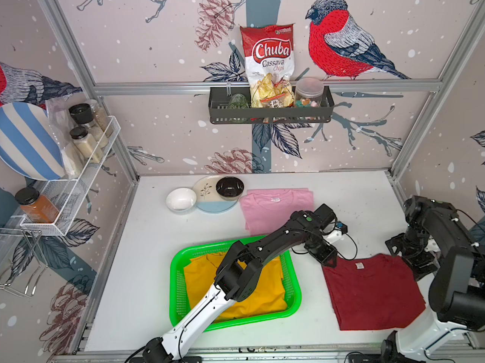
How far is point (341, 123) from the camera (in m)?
1.125
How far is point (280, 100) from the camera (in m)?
0.855
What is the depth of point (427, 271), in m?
0.758
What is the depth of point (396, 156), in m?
1.222
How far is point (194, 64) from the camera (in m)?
0.916
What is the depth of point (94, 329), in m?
0.829
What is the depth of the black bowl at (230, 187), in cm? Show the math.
Endpoints: (215, 187), (244, 187)
Physical span ~ 11.9 cm
Span in pixels = 244 - 215 = 29 px
Focal length ~ 270 px
Distance from the camera = focal length * physical span / span in pixels = 270 * 11.9 / 29 = 110.8 cm
